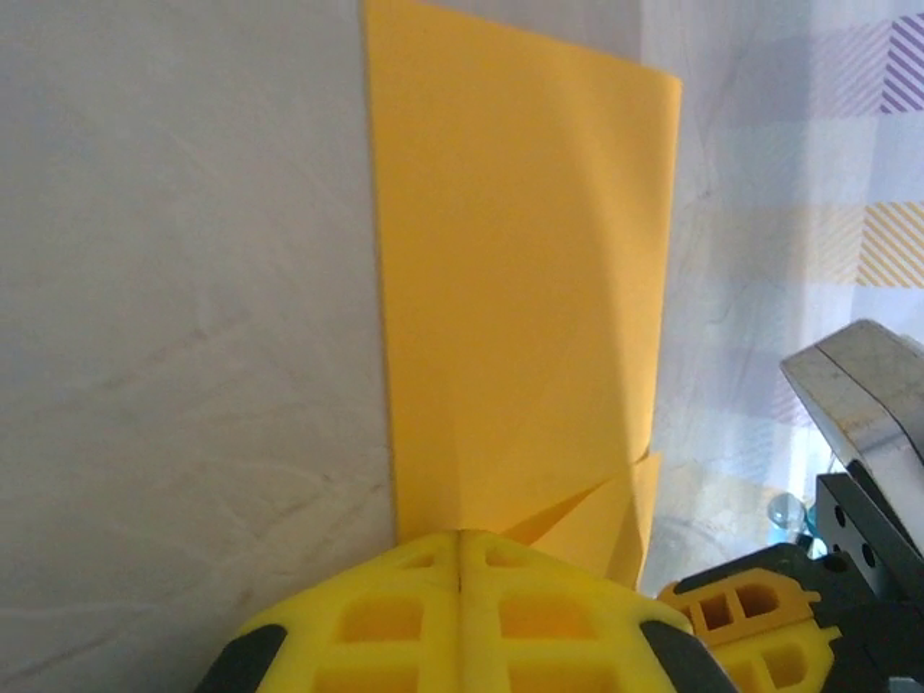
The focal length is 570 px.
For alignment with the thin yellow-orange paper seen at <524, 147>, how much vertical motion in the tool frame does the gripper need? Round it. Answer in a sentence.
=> Offset is 6 cm up.
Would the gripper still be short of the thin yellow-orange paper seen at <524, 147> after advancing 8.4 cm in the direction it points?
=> no
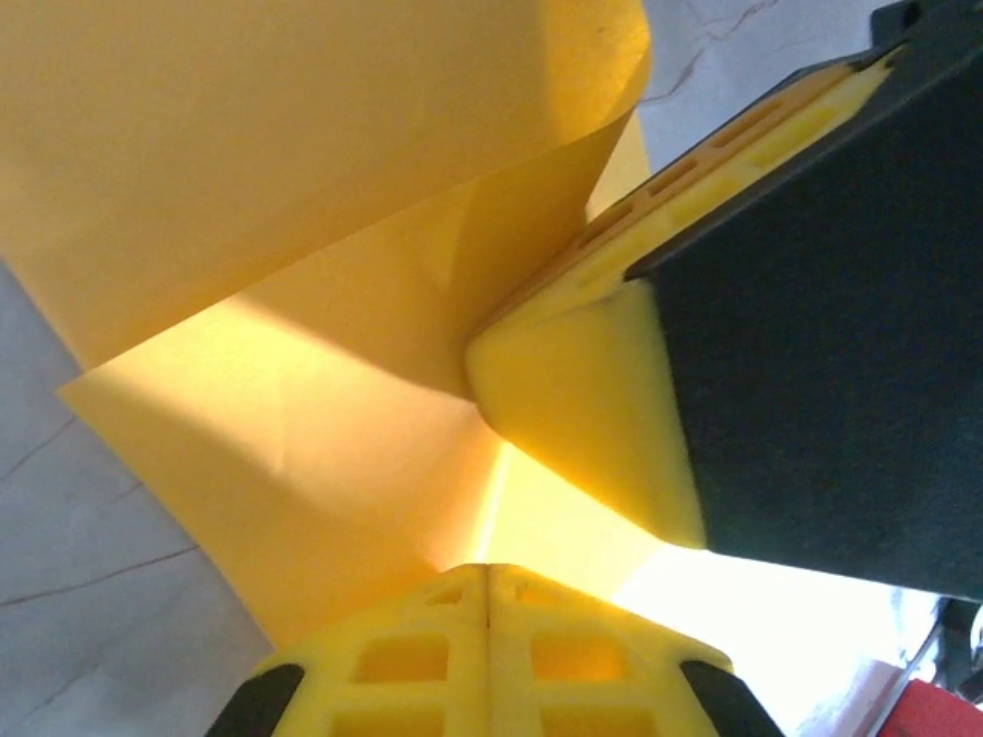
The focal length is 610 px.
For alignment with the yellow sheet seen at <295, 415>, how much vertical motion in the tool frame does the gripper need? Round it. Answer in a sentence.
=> Offset is 3 cm up.
